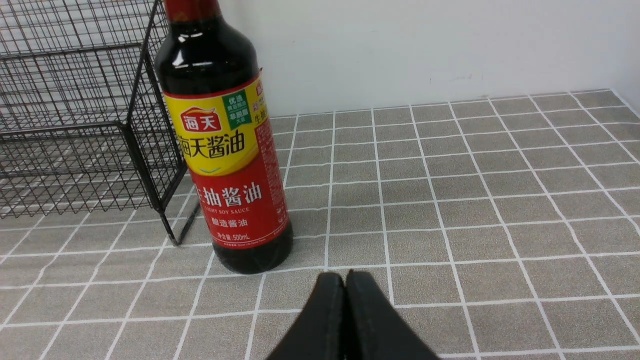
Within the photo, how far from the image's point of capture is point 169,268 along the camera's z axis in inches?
14.89

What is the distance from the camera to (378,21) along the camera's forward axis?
20.86 inches

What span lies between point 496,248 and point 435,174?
0.115m

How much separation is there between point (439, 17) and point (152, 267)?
408 millimetres

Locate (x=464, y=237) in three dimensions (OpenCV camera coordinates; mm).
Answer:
(110, 40, 372)

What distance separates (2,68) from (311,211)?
1.510 ft

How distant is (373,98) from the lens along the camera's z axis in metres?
0.587

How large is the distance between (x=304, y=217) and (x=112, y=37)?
34.9cm

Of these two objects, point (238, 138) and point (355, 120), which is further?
point (355, 120)

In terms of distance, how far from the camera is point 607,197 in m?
0.397

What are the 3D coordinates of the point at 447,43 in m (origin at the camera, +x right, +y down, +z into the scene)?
(0.140, -0.173, 0.542)

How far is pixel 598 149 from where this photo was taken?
46.0cm

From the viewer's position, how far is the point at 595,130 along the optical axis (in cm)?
48.9

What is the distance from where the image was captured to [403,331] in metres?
0.085

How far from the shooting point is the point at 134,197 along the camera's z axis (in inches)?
18.56

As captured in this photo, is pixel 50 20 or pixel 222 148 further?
pixel 50 20

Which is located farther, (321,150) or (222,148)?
(321,150)

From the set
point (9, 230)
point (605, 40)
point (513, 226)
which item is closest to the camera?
point (513, 226)

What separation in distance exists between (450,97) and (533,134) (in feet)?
0.405

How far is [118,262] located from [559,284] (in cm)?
35.1

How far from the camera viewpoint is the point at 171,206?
1.478ft

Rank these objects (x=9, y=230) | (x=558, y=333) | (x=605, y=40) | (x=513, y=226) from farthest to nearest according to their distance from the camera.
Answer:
(x=605, y=40) > (x=9, y=230) > (x=513, y=226) > (x=558, y=333)

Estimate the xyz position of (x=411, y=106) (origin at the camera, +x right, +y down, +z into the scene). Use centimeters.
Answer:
(10.5, -10.6, 58.4)
